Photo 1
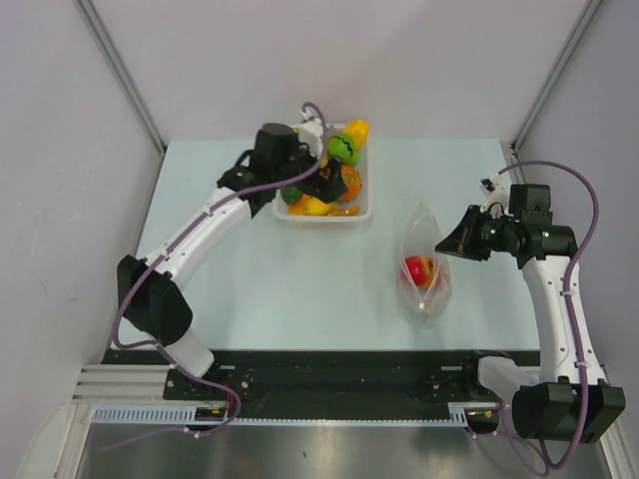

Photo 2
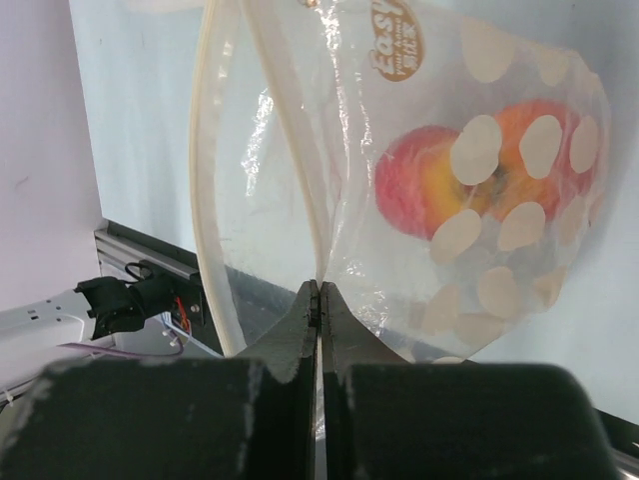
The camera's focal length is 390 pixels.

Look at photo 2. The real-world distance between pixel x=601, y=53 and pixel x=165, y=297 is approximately 65.0 cm.
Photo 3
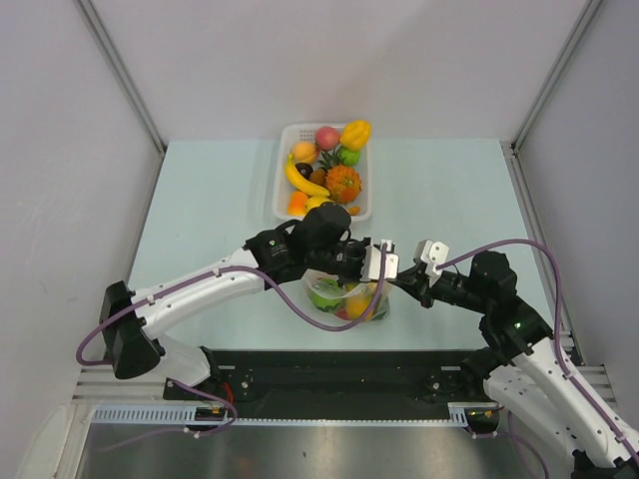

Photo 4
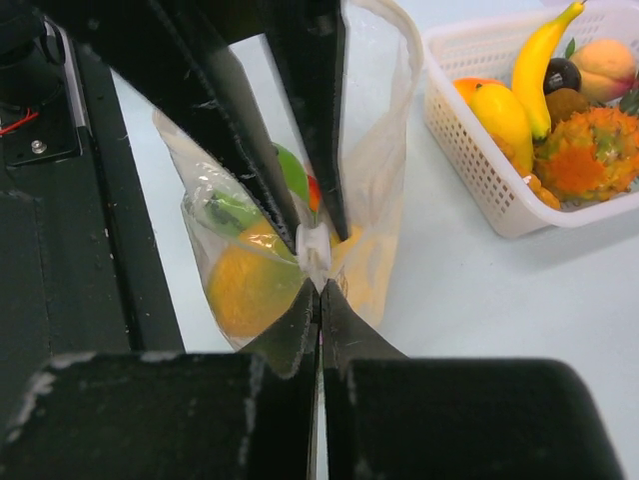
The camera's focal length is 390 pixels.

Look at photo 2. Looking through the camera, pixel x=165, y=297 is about 66.8 cm away.
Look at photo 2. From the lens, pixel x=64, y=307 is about 54.3 cm away.
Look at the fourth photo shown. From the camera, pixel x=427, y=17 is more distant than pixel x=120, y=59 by 51.5 cm.
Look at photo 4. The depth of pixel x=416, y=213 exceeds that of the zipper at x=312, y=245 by 29.4 cm.
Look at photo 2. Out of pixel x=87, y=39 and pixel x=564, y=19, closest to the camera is pixel x=564, y=19.
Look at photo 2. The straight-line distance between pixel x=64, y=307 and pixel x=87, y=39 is 47.1 cm.
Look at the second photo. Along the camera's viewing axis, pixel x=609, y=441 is 31.4 cm out.
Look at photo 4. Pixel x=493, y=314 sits 39.1 cm from the camera.
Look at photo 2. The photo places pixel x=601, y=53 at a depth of 26.1 cm.
